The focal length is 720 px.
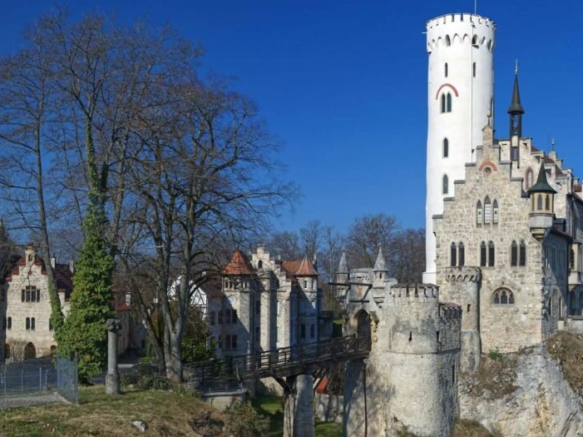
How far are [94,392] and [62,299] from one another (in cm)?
2633

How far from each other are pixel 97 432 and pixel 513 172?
28.1 meters

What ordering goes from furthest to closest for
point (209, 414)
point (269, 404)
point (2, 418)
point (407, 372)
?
point (269, 404) > point (407, 372) > point (209, 414) > point (2, 418)

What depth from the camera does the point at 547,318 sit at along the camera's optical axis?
38.6 m

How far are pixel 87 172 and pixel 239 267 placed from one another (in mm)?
17380

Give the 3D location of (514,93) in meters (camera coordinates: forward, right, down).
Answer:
(45.07, 14.11, -7.89)

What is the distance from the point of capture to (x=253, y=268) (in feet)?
148

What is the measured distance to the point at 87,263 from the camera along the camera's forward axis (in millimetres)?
26213

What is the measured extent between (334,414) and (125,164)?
24162 millimetres

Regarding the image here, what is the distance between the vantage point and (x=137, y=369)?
96.9 feet

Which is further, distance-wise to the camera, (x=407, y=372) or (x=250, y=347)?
(x=250, y=347)

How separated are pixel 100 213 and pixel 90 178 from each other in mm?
1362

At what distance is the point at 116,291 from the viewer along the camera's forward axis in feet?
108

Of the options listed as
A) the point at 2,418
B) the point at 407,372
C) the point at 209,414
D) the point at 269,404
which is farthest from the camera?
the point at 269,404

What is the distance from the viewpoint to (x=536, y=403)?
1464 inches

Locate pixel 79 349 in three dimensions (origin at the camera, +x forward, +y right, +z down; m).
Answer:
(26.18, -7.70, 4.75)

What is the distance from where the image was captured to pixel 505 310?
38030 millimetres

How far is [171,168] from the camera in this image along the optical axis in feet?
84.7

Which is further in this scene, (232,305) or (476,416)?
(232,305)

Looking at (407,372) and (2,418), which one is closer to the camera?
(2,418)

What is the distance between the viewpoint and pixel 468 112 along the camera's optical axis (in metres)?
42.8

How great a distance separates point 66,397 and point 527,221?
2533 cm

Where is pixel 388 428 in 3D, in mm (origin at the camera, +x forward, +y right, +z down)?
(33605, 4617, 9943)
